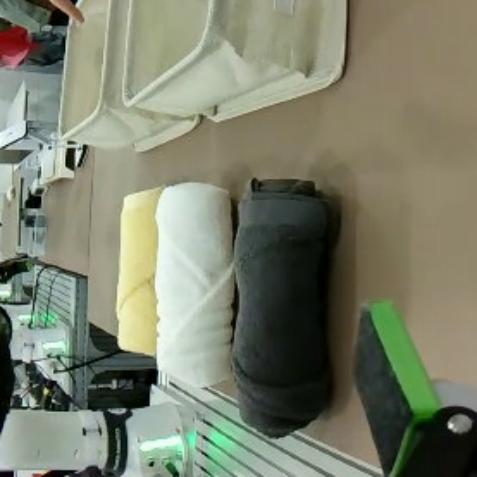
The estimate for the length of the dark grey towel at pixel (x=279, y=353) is 21.1 cm.
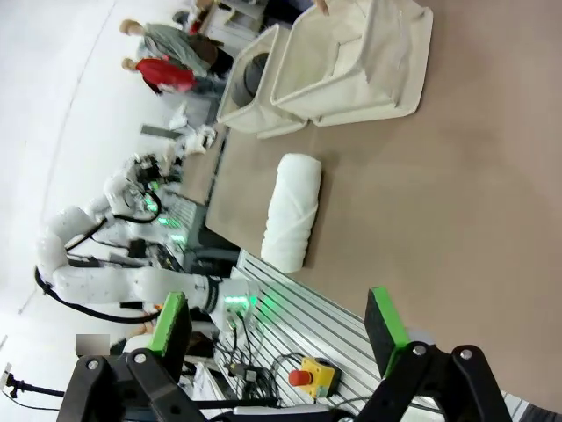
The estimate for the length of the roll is 21.1 cm.
